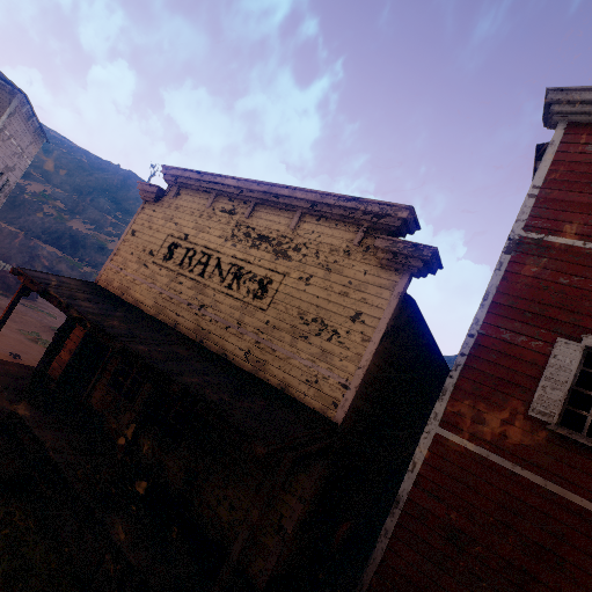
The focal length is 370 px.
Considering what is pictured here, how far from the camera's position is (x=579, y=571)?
4997 millimetres

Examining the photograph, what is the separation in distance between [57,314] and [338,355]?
27.2 metres

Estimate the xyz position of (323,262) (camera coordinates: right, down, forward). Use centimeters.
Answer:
(64, -79, 876)

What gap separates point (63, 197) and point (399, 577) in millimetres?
57561

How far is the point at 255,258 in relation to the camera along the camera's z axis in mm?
9793

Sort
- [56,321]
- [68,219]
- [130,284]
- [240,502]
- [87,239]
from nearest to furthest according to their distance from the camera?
1. [240,502]
2. [130,284]
3. [56,321]
4. [87,239]
5. [68,219]

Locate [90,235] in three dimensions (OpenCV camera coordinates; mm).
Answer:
(-24398, -7119, 44038)

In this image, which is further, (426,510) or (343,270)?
(343,270)

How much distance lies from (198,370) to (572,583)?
664 cm

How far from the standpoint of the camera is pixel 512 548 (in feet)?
17.7

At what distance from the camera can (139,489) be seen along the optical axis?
785 centimetres

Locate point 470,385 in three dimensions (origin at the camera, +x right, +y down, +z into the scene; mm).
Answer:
(3051, 1565, 6467)

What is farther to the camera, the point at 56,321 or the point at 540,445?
the point at 56,321

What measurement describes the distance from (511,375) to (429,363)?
486 centimetres

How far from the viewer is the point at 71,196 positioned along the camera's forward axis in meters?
50.6

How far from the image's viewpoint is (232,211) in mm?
10934

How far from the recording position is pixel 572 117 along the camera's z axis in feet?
24.3

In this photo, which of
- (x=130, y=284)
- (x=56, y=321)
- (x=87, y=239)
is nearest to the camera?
(x=130, y=284)

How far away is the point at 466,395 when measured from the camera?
253 inches

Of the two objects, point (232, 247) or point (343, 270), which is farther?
point (232, 247)

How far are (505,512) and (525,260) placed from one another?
4.28 m

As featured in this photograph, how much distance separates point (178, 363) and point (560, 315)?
22.8 feet

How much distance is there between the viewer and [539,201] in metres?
7.18
